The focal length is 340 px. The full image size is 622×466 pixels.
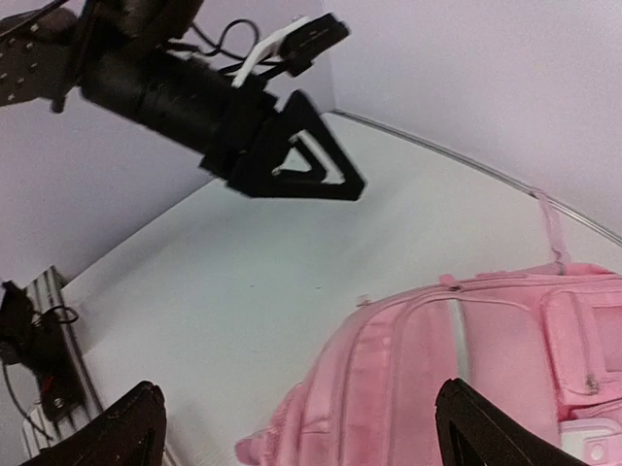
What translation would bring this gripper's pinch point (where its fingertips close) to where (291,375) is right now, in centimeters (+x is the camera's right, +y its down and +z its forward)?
(-1.7, 11.1, 26.7)

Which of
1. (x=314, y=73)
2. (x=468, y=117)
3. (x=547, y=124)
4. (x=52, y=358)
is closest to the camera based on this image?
(x=52, y=358)

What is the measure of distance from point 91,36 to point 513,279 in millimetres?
409

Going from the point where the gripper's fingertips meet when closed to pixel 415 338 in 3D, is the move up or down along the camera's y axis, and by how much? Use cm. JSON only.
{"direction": "down", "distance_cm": 3.4}

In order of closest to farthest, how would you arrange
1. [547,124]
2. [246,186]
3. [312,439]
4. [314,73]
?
[246,186]
[312,439]
[547,124]
[314,73]

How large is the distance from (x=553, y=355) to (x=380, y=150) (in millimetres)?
500

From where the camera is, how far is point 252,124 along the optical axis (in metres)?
0.191

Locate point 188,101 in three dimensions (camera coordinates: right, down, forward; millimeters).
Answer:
(-74, -84, 193)

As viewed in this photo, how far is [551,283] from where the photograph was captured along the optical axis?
27.7 centimetres

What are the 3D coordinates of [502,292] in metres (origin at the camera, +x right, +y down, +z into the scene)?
(0.191, 0.057, 0.280)

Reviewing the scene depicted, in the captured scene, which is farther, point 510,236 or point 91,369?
point 510,236

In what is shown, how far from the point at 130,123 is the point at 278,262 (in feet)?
1.154

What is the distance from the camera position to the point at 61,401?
33.2 cm

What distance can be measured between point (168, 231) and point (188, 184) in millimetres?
129

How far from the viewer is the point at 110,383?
370mm

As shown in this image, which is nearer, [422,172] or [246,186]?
[246,186]

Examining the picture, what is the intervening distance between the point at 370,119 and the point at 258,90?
0.627 metres

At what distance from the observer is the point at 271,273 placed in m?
0.469

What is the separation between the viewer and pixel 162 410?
0.315 feet

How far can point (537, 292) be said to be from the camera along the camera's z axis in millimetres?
274

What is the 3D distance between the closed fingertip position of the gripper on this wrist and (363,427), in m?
0.169

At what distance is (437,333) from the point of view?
25.2 centimetres

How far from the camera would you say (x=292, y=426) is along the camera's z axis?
24.6 centimetres

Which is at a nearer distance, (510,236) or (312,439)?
(312,439)

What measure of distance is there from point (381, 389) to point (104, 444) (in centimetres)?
21.7

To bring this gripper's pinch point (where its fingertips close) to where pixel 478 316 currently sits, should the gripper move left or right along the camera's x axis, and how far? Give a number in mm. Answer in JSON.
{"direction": "right", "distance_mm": 150}

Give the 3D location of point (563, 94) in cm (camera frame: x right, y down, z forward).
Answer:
(40.9, -22.0, 38.7)
